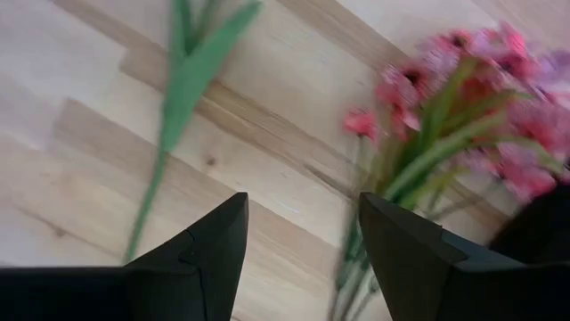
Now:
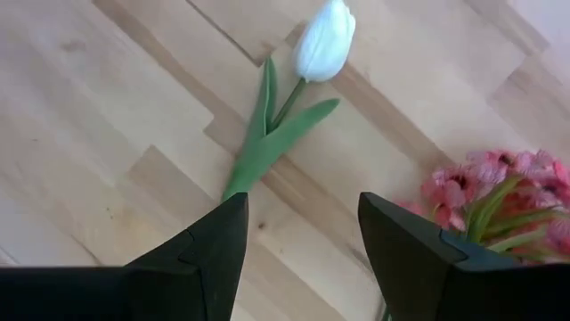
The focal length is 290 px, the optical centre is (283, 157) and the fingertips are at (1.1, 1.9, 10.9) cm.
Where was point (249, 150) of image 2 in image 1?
[176, 81]
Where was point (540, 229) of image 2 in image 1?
[499, 114]
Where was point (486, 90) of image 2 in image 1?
out of view
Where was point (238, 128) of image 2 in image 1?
[157, 59]
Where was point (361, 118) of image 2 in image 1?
[292, 19]
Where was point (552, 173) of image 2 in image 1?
[509, 48]
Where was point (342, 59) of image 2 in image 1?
out of view
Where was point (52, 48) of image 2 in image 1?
out of view
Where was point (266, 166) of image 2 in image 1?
[198, 96]
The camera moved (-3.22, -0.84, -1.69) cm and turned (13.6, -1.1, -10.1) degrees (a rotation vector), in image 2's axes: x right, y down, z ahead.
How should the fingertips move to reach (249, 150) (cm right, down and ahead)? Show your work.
Match in image 1: (176, 81)
Lens distortion: small
With the camera's turn undone = (176, 81) rotated by (-13.6, 1.1, 10.1) degrees = (195, 135)
Parallax in x = 195 - 249 = -54 px
Pixels from centre = 195 - 283 = -88 px
Depth = (focal length × move right - pixels from centre × move ahead) / parallax = (290 × (-3.22) - (-88) × (-1.69)) / (-54) = (-933.8 - 148.72) / (-54) = -1082.52 / (-54) = 20.0 cm
Right of the camera = (x - centre x) × depth / focal length = (249 - 283) × 20.0 / 290 = -2.3 cm
Down from the camera = (y - centre y) × depth / focal length = (150 - 157) × 20.0 / 290 = -0.5 cm
From the fingertips = (right, down, depth) - fingertips = (-2.3, -0.5, 20.0) - (1.1, 1.9, 10.9) = (-3.4, -2.4, 9.1) cm
Would the fingertips close on that exact spot? no
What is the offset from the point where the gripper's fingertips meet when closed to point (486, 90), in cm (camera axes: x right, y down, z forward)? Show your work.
Match in image 1: out of view, so can't triangulate
Depth ≈ 19.4 cm
Right of the camera ≈ 13.8 cm
Down from the camera ≈ -4.5 cm
From the fingertips = (right, down, depth) - fingertips = (13.8, -4.5, 19.4) - (1.1, 1.9, 10.9) = (12.7, -6.4, 8.5) cm
Would the fingertips close on that exact spot? no
